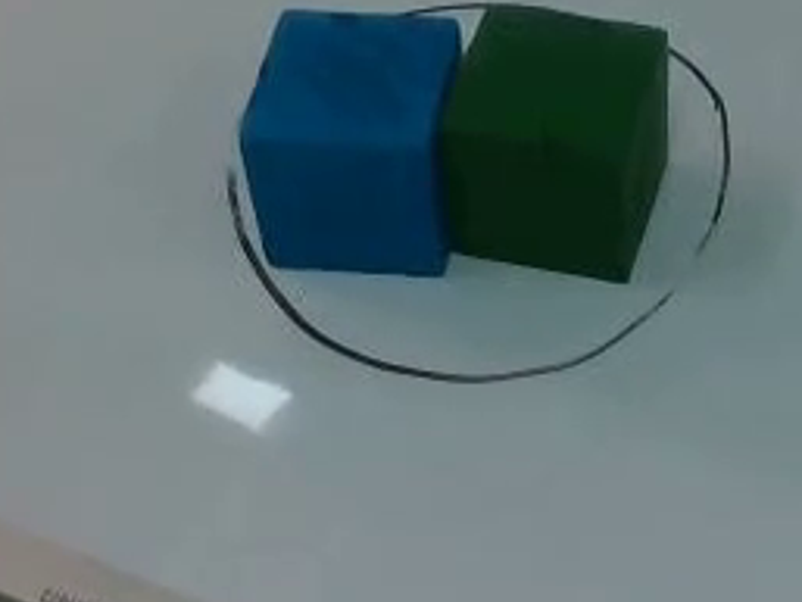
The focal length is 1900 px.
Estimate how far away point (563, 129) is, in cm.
46.6
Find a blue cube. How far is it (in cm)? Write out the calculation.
Location: (338, 132)
Edge pixels: (340, 268), (353, 12)
Size in pixels = √((353 - 340)² + (268 - 12)²) = 256 px
True size ≈ 6.7 cm
Depth = focal length × true size / size in pixels = 1900 × 6.7 / 256 = 49.7 cm
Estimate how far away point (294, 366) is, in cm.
48.9
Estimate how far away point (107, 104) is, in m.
0.559
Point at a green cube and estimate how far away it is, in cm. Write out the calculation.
Location: (550, 138)
Edge pixels: (532, 267), (574, 18)
Size in pixels = √((574 - 532)² + (267 - 18)²) = 253 px
True size ≈ 6.5 cm
Depth = focal length × true size / size in pixels = 1900 × 6.5 / 253 = 48.8 cm
